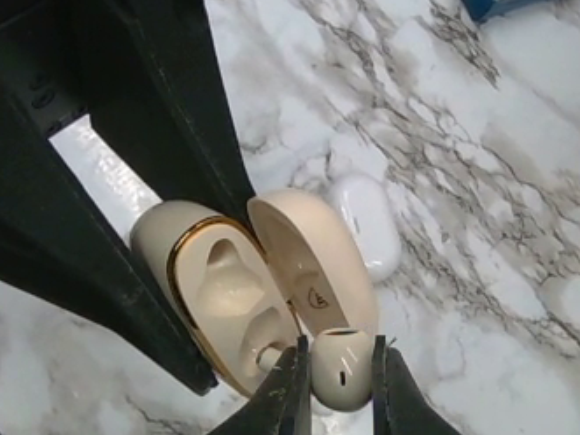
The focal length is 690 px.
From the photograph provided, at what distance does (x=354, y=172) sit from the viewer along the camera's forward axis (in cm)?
44.3

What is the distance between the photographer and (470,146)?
0.462 metres

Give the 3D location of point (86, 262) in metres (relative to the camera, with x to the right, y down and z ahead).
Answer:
(-0.041, 0.009, 0.144)

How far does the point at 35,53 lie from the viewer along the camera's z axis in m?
0.165

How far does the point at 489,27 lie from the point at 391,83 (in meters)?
0.091

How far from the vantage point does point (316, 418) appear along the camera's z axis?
0.398 metres

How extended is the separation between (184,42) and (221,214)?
0.039 m

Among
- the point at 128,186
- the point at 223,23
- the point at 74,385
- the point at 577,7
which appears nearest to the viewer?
the point at 74,385

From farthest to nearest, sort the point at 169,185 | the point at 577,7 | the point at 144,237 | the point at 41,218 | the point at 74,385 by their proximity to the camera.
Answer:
the point at 577,7
the point at 74,385
the point at 169,185
the point at 144,237
the point at 41,218

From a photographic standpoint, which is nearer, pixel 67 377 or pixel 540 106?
pixel 67 377

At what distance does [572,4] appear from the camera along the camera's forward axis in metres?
0.508

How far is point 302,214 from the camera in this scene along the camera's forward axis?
147 millimetres

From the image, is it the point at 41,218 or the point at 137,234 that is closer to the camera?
the point at 41,218

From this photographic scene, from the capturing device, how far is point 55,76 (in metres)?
0.176

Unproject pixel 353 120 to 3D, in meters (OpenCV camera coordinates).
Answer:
(0.042, -0.063, 0.452)

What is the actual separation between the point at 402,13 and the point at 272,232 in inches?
14.28

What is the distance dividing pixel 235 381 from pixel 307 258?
0.038 m

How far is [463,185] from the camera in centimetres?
45.4

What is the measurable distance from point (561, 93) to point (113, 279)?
0.424 m

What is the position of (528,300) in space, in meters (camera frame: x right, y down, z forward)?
(0.159, 0.055, 0.442)

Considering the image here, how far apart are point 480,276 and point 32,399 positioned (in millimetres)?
276

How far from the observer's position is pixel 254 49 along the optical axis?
45.1cm

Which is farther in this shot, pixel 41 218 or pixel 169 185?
pixel 169 185
